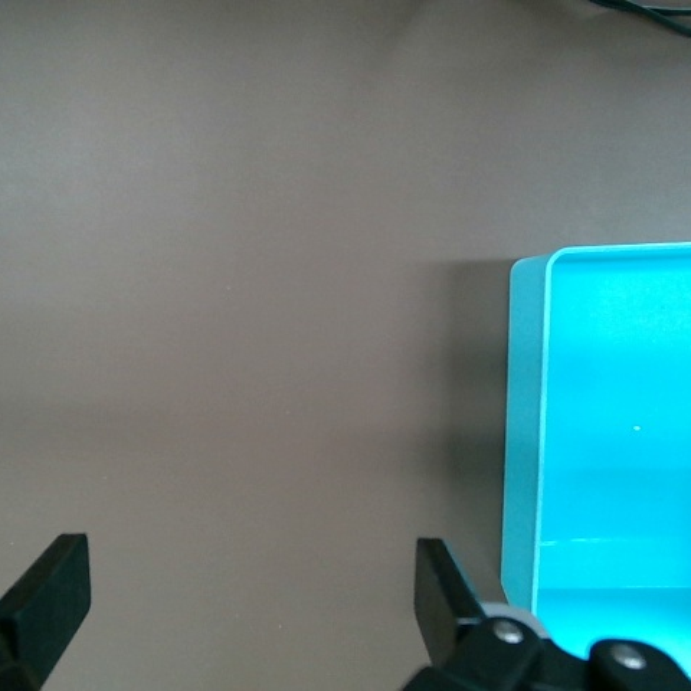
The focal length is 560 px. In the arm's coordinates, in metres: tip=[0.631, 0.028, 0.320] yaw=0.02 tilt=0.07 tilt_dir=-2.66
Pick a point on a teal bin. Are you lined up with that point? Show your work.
Teal bin: pixel (628, 442)
Going straight down, the gripper lands at: (300, 362)
Error right in the picture ≈ 0.284 m
Error up in the picture ≈ -0.073 m
Picture right, in the arm's axes = (cos(yaw), sin(yaw)) = (cos(0.02), sin(0.02)) = (1.000, 0.020)
Picture up, in the arm's axes = (-sin(yaw), cos(yaw)) = (-0.020, 1.000)
Move = error right × picture right + error up × picture up = 0.284 × (1.000, 0.020) + (-0.073) × (-0.020, 1.000) = (0.285, -0.067) m
Target = tip + move = (0.631, 0.028) + (0.285, -0.067) = (0.916, -0.039) m
Distance to move = √(0.285² + (-0.067)²) = 0.293 m
Lined up (within 0.02 m)? 0.293 ≥ 0.02, so no
